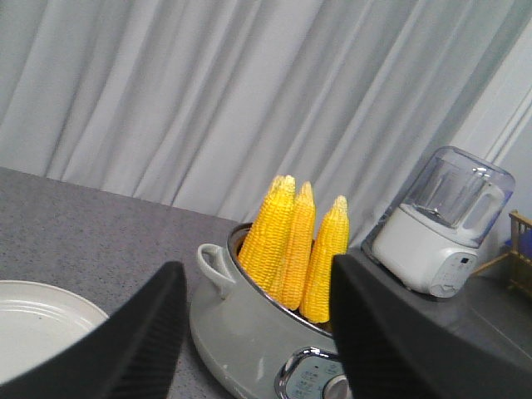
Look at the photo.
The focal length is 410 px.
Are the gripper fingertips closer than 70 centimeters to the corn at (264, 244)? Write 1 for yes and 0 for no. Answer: 1
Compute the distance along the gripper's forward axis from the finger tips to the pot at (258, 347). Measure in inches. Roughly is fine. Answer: Roughly 9 inches.
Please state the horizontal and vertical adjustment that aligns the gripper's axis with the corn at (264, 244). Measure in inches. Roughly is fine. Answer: Right 1 inch, down 7 inches.
